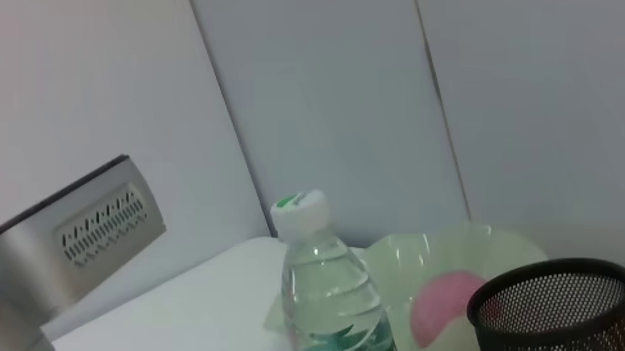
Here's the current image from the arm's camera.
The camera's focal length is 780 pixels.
gripper opening for the white cap at (300, 214) ... 1.2in
the bottle at (340, 334) range from camera ... 17.2in
